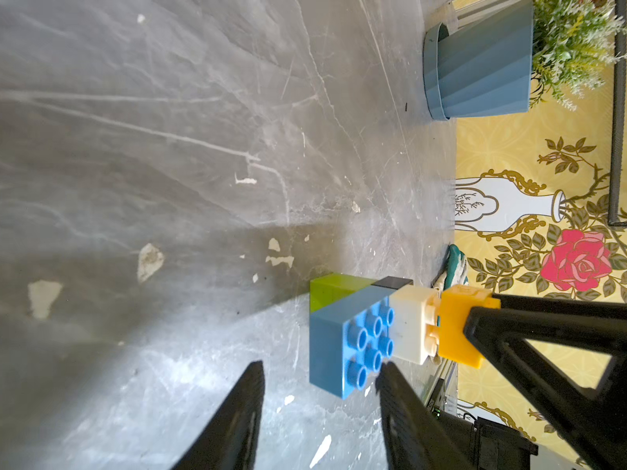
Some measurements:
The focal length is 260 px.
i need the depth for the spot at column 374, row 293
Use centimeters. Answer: Approx. 15.2 centimeters.
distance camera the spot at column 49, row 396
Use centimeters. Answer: Approx. 8.3 centimeters.
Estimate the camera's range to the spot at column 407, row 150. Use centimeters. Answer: Approx. 34.0 centimeters.
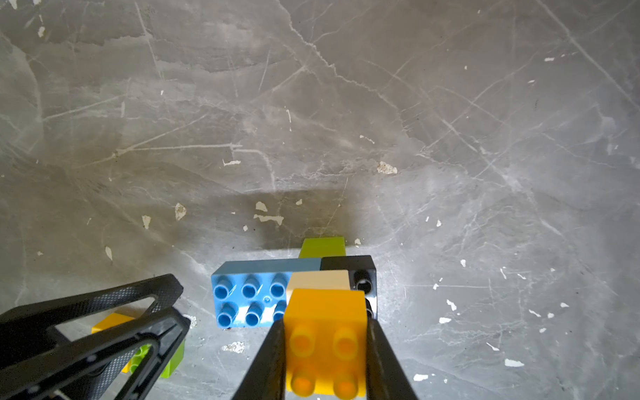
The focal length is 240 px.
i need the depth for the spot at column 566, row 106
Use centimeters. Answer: Approx. 17.2 centimeters.
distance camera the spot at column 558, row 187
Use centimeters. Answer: Approx. 18.0 centimeters.
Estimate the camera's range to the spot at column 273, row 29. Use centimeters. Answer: Approx. 17.3 centimeters.
